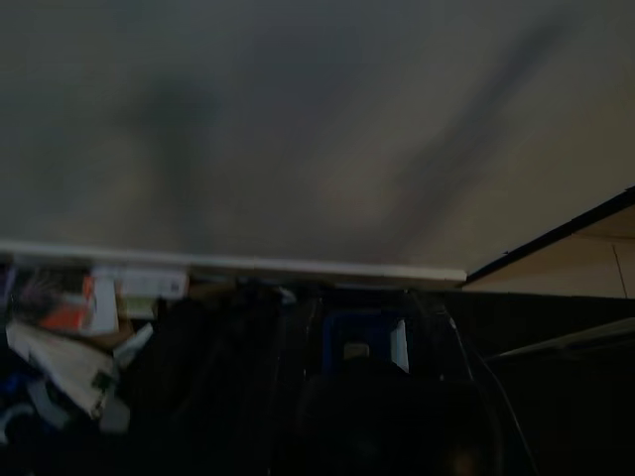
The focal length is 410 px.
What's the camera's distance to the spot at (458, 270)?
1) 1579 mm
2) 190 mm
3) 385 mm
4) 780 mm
4)
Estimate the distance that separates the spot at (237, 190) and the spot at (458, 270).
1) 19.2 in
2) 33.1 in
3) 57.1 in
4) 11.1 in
1)
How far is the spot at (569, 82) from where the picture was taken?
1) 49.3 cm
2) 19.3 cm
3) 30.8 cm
3)
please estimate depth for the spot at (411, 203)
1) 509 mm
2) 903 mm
1)
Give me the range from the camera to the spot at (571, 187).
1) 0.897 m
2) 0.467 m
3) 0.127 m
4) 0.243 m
2)
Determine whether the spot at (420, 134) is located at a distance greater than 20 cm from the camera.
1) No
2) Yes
2)
